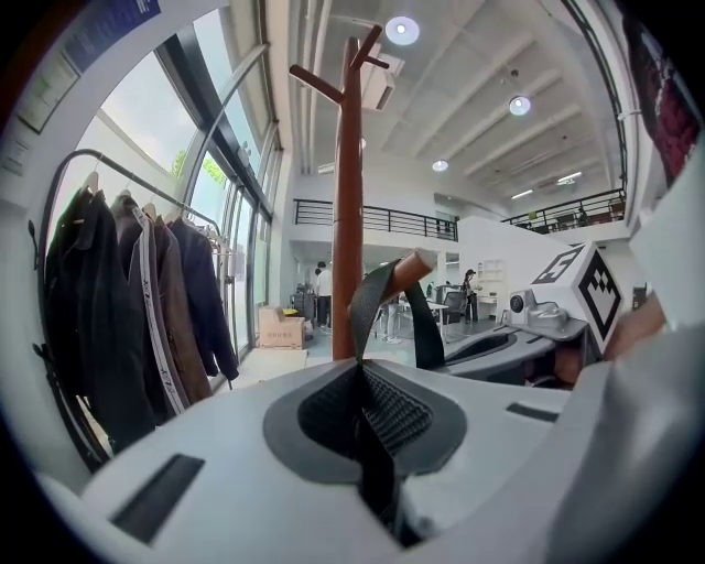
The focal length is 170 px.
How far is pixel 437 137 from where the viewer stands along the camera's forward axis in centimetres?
395.8

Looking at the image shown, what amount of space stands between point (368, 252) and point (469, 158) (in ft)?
16.940

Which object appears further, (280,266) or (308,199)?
(308,199)

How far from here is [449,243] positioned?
5533mm

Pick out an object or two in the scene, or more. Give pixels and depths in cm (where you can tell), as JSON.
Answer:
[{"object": "strap", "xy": [369, 303]}, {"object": "peg", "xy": [410, 268], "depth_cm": 10.8}]

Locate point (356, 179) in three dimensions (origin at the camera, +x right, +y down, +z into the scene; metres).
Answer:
(0.002, -0.107, 0.160)

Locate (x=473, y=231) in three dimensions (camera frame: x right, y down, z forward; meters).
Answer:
(4.214, -1.709, 5.053)

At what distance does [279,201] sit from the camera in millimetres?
3419

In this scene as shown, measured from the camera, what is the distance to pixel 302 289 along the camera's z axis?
319.8cm

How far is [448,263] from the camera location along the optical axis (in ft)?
18.812

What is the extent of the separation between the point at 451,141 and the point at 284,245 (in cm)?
602.9

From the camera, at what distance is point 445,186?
540.0 cm

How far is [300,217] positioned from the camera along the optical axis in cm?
460.4

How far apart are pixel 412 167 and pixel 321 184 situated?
3.327 meters

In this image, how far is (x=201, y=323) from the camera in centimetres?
52.6

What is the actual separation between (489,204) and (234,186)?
8.775m

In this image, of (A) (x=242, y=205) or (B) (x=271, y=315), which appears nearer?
(A) (x=242, y=205)

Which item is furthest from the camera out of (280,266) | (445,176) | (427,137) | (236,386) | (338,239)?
(445,176)
